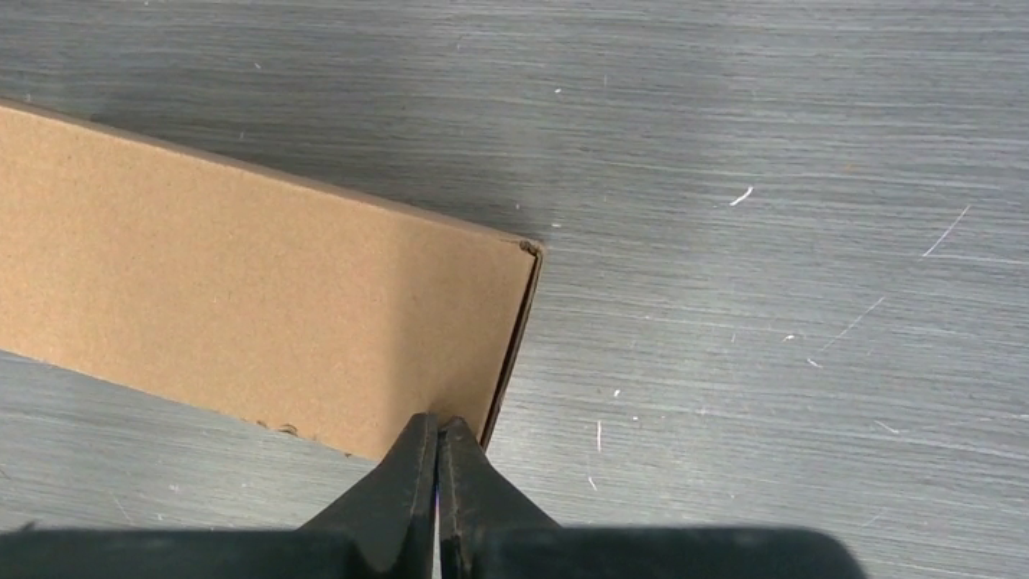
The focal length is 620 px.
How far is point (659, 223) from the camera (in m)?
0.304
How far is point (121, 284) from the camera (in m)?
0.155
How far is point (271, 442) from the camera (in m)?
0.358
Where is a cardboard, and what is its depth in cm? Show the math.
Position in the image: (258, 294)
Opposite edges: (132, 386), (196, 151)
Size in pixels = √((196 − 132)² + (386 − 151)²) = 244 px
Real size ≈ 6.2 cm
Distance = focal length × real size / size in pixels = 620 × 6.2 / 244 = 15.8 cm
